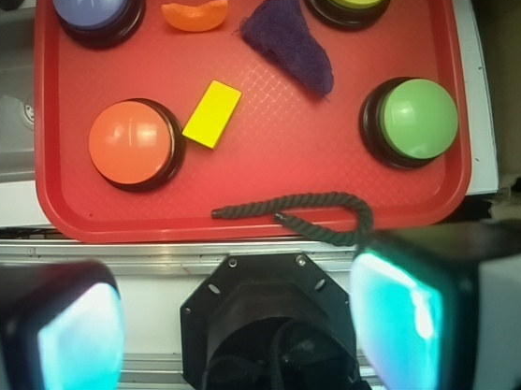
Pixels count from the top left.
Q: Distance of the crescent near column 195, row 14 from the lens?
A: Close to 0.279 m.
Q: Looking at the crescent near column 195, row 14, how wide is it?
A: Roughly 0.023 m.
Q: Measure the crescent near column 195, row 14 for me, longest side.
A: I'd guess 0.057 m.
